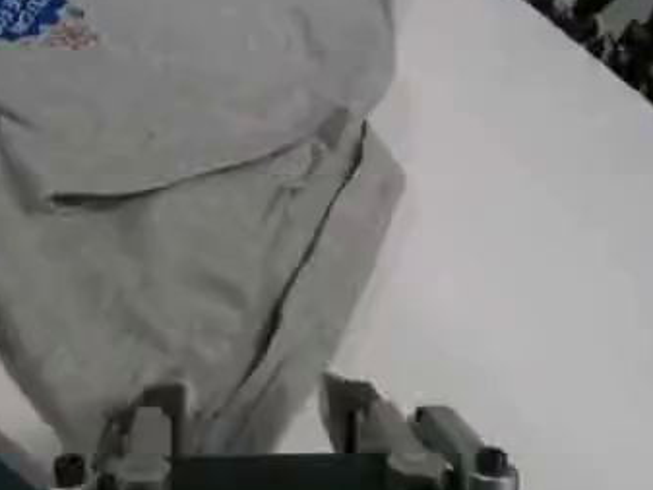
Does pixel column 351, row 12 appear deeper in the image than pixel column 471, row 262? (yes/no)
yes
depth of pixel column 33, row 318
23.4 cm
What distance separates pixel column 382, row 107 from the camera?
42.0 cm
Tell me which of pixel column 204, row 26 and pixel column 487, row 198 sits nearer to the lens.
pixel column 204, row 26
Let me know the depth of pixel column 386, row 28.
46.5 cm
